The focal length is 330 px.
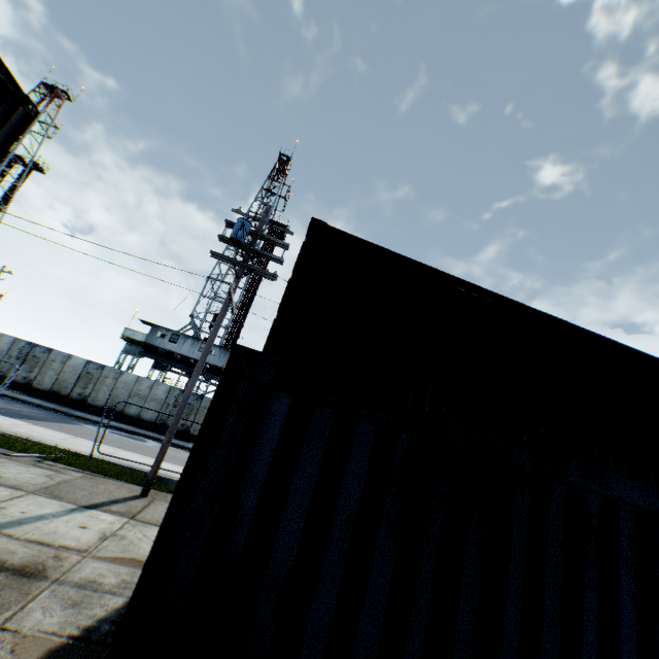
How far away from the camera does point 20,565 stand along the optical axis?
4398mm

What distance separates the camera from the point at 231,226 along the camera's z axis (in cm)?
1164

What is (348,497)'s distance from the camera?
201 cm

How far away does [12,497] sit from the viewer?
634cm

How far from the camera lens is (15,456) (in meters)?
8.70

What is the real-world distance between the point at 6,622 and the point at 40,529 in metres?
2.53

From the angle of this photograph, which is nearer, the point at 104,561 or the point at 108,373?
the point at 104,561

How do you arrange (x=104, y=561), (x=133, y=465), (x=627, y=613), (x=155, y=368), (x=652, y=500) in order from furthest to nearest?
1. (x=155, y=368)
2. (x=133, y=465)
3. (x=104, y=561)
4. (x=652, y=500)
5. (x=627, y=613)

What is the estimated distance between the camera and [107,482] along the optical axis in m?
9.05

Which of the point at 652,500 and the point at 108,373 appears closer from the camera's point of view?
the point at 652,500

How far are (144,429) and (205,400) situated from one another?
14.5 feet

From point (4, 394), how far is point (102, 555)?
21.7 meters

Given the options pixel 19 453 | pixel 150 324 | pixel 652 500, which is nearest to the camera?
pixel 652 500

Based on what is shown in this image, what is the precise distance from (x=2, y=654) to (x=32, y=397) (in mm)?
25172

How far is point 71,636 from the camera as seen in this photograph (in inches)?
138

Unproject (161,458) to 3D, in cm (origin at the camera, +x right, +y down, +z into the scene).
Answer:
(-466, 358, 912)

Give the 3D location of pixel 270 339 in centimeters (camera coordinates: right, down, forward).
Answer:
(-87, 14, 482)

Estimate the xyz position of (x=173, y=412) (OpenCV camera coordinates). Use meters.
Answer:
(-11.58, 6.16, 24.47)

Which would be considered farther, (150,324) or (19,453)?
(150,324)

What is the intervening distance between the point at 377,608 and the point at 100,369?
28.1 m

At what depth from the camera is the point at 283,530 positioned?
1.88 m

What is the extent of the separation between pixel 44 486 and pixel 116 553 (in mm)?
3436

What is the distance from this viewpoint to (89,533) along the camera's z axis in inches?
230
